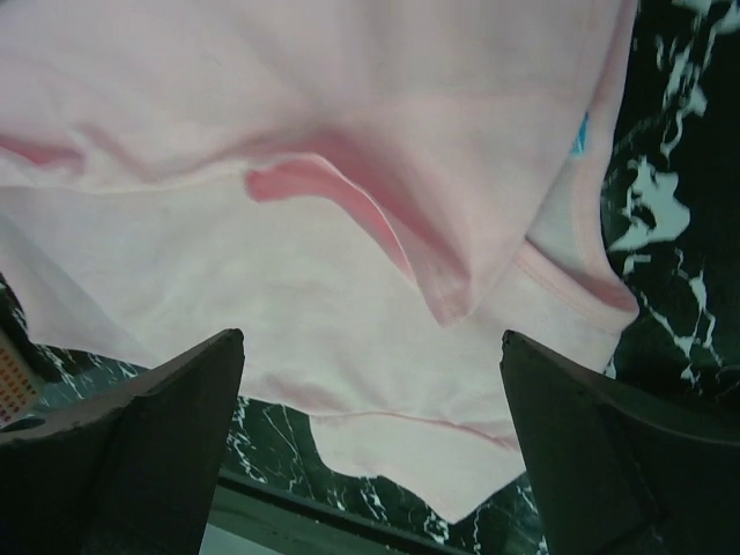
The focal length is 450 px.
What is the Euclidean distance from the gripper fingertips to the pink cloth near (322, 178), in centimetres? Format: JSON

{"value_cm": 11.7}

